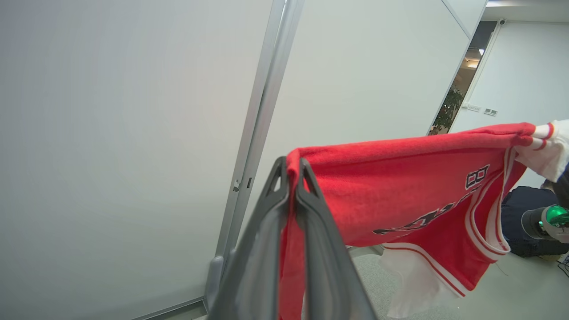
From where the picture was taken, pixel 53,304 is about 40.4 cm away.
